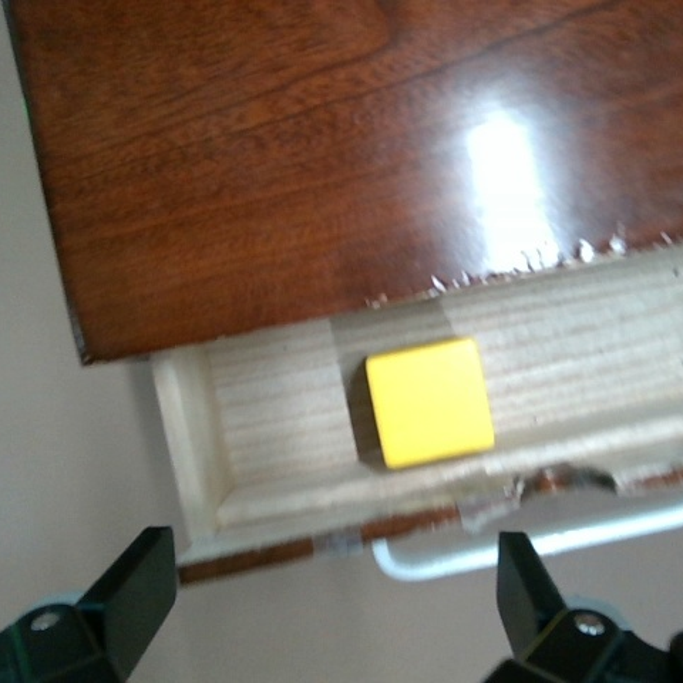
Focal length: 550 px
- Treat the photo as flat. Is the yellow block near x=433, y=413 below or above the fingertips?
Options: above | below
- above
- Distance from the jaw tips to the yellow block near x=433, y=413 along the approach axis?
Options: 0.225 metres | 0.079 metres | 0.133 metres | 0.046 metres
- 0.079 metres
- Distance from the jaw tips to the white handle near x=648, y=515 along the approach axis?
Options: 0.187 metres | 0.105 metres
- 0.105 metres
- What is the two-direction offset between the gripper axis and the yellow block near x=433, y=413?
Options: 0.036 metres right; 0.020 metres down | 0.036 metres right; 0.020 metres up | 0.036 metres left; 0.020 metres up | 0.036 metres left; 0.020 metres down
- 0.036 metres right; 0.020 metres up
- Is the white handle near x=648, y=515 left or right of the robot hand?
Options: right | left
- right
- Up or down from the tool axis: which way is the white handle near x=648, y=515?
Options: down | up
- down
